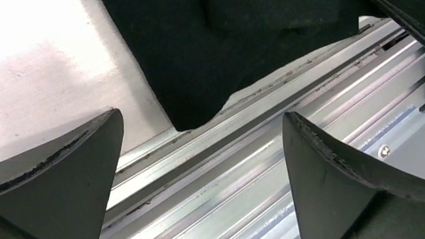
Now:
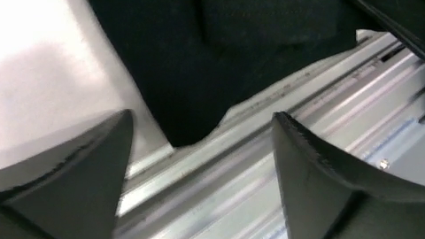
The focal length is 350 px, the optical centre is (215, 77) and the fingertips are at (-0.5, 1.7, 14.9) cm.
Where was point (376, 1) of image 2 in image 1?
out of view
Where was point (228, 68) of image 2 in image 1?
[230, 53]
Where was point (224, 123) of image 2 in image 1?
[227, 109]
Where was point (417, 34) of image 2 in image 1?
[419, 20]
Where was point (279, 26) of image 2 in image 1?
[281, 9]
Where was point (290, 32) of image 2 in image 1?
[292, 16]
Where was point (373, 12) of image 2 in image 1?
out of view
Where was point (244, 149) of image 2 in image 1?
[247, 135]
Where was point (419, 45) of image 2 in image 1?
[420, 30]
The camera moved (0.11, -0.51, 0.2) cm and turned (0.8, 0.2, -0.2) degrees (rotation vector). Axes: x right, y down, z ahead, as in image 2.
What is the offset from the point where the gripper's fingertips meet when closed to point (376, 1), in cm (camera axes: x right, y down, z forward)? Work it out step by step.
In image 1: out of view, so can't triangulate
Depth ~ 18.9 cm
Right of the camera = (x - centre x) * depth / focal length = (376 - 215) * 18.9 / 350 = 8.7 cm
Down from the camera = (y - centre y) * depth / focal length = (1 - 77) * 18.9 / 350 = -4.1 cm
Offset = (right, down, depth) - fingertips = (8.7, -4.1, 18.9) - (-0.5, 1.7, 14.9) = (9.2, -5.8, 4.0) cm
Between the fingers? no
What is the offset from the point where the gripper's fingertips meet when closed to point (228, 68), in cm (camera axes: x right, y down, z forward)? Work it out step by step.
In image 1: (230, 53)
Lens distortion: small
Corrected for the turn = (230, 53) rotated by (-0.8, -0.2, 0.2) degrees = (229, 58)
Shift in y = 58 - 68 = -10 px
Pixels from centre = 58 - 77 = -19 px
Depth = (focal length * move down - pixels from centre * move ahead) / shift = (350 * (-0.51) - (-19) * 0.2) / (-10) = (-178.5 - (-3.8)) / (-10) = -174.7 / (-10) = 17.5 cm
Right of the camera = (x - centre x) * depth / focal length = (228 - 215) * 17.5 / 350 = 0.7 cm
Down from the camera = (y - centre y) * depth / focal length = (68 - 77) * 17.5 / 350 = -0.5 cm
Offset = (right, down, depth) - fingertips = (0.7, -0.5, 17.5) - (-0.5, 1.7, 14.9) = (1.2, -2.2, 2.6) cm
Between the fingers? no
